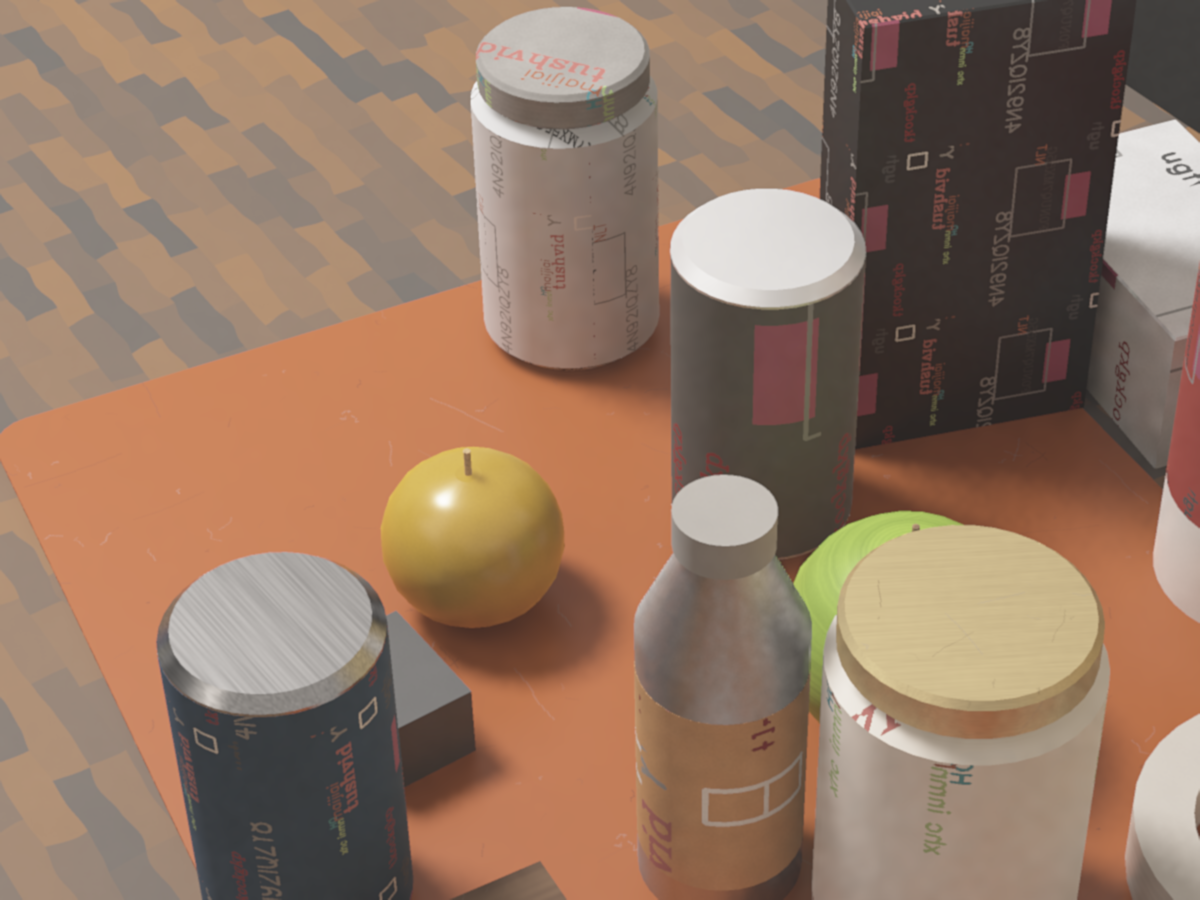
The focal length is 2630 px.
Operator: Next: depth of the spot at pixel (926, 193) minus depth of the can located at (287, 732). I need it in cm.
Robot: Subtracting the depth of the can located at (287, 732) from that of the spot at pixel (926, 193) gives 18.5 centimetres.
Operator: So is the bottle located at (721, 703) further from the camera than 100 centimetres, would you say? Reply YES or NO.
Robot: NO
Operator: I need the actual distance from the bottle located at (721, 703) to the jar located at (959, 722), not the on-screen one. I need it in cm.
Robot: The straight-line distance between the bottle located at (721, 703) and the jar located at (959, 722) is 7.5 centimetres.
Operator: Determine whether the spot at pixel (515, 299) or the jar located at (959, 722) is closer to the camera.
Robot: Checking the spot at pixel (515, 299) against the jar located at (959, 722), the one with less depth is the jar located at (959, 722).
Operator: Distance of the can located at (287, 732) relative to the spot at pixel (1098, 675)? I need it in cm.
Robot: A string stretched from the spot at pixel (1098, 675) to the can located at (287, 732) would measure 22.8 centimetres.
